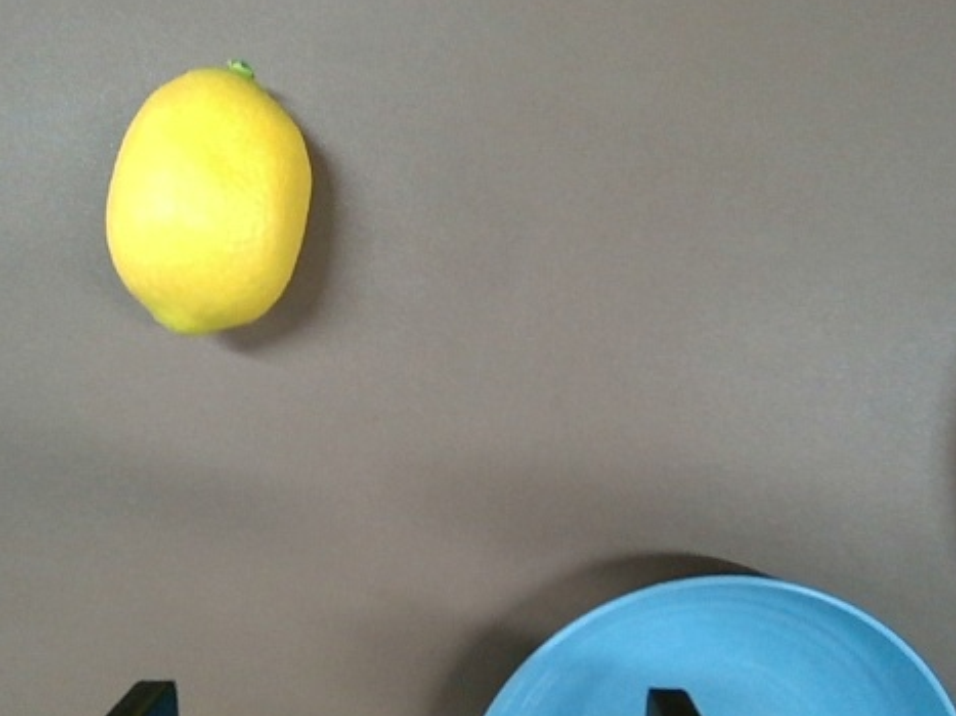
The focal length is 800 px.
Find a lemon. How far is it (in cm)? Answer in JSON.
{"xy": [207, 197], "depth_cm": 23.8}
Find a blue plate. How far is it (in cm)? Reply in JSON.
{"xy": [817, 702], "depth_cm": 30.9}
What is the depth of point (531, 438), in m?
0.306
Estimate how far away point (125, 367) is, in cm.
30.1
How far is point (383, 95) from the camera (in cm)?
29.1
